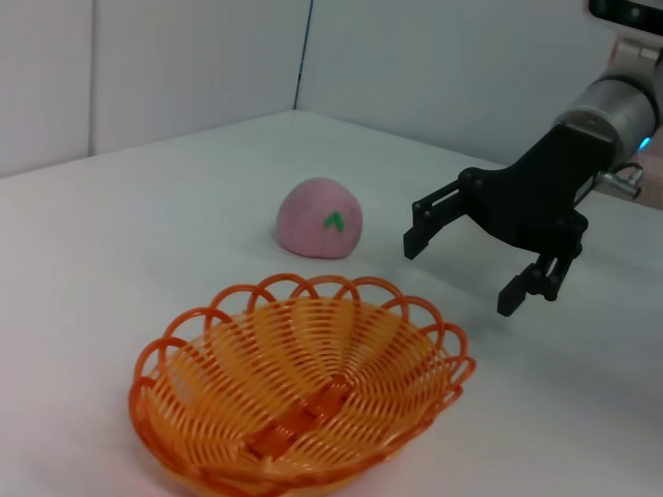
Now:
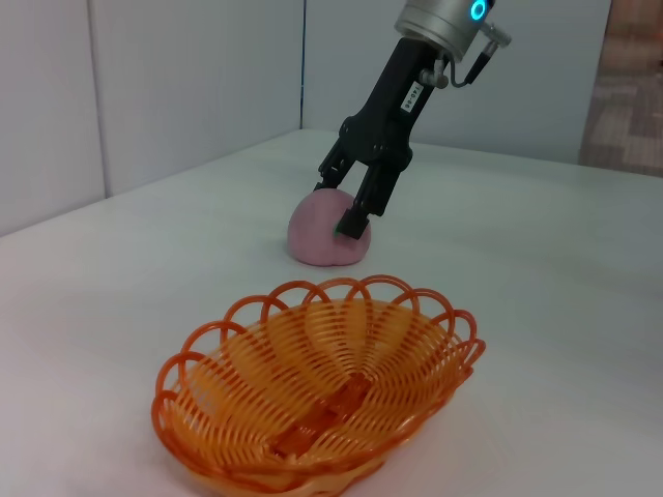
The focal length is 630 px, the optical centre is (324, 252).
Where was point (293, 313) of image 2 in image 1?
[280, 306]
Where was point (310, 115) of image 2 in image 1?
[306, 96]
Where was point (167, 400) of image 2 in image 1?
[144, 387]
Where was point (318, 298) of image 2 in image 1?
[307, 293]
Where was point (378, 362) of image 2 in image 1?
[361, 366]
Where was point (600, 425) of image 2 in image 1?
[576, 454]
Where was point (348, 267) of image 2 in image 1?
[336, 261]
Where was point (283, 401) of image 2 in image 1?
[262, 397]
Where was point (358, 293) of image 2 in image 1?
[348, 293]
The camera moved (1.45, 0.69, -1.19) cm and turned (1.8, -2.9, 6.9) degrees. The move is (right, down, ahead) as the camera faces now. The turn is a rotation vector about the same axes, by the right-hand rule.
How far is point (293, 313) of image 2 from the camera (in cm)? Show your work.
Same point in image 1: (280, 306)
Lens distortion: small
With the camera's turn undone = (280, 306) rotated by (-1.8, 2.9, -6.9) degrees = (320, 329)
Parallax in x = 320 - 293 = 27 px
Pixels from centre = 320 - 324 = -4 px
Depth = (focal length · move right - pixels from centre · move ahead) / parallax = (630 · 1.45 - (-4) · (-1.19)) / 27 = (913.5 - 4.76) / 27 = 908.74 / 27 = 33.7 cm
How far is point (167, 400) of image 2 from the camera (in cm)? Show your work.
Same point in image 1: (144, 387)
Lens distortion: small
With the camera's turn undone = (144, 387) rotated by (-1.8, 2.9, -6.9) degrees = (195, 425)
Parallax in x = 195 - 167 = 28 px
Pixels from centre = 195 - 324 = -129 px
Depth = (focal length · move right - pixels from centre · move ahead) / parallax = (630 · 1.45 - (-129) · (-1.19)) / 28 = (913.5 - 153.51) / 28 = 759.99 / 28 = 27.1 cm
